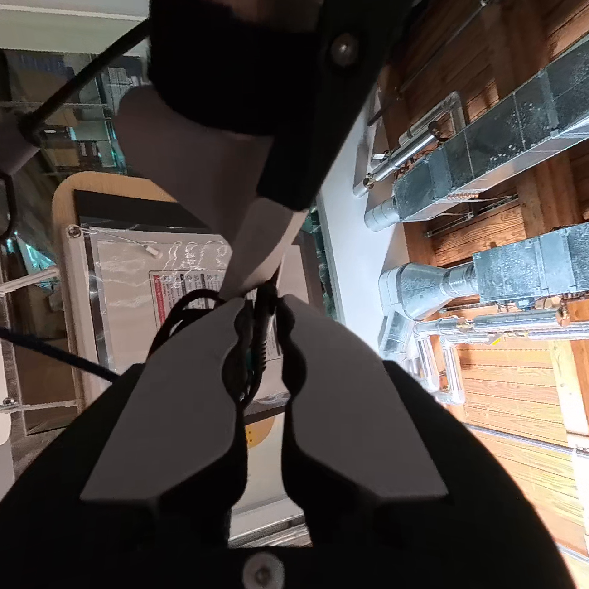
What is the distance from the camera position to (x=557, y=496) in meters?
2.673

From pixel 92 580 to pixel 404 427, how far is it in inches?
2.38

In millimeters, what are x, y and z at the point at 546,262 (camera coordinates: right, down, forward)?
(1263, -146, 1964)

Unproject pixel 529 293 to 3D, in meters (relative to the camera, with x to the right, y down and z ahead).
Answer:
(1.246, 0.012, 2.059)

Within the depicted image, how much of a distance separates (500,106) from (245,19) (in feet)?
7.771

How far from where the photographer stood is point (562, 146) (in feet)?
6.407

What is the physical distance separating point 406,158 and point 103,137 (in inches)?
126.91

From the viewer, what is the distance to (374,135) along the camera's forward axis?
3.478m

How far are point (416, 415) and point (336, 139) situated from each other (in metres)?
0.063

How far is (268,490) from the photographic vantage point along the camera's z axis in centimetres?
396.9

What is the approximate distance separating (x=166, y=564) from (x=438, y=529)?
4.3 cm

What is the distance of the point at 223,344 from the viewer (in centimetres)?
10.0

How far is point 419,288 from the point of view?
281.6cm

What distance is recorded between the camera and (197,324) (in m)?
0.108

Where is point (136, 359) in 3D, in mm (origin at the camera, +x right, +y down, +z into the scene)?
(-170, 71, 374)

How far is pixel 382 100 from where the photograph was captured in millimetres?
3551

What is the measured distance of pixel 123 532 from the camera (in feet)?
0.178
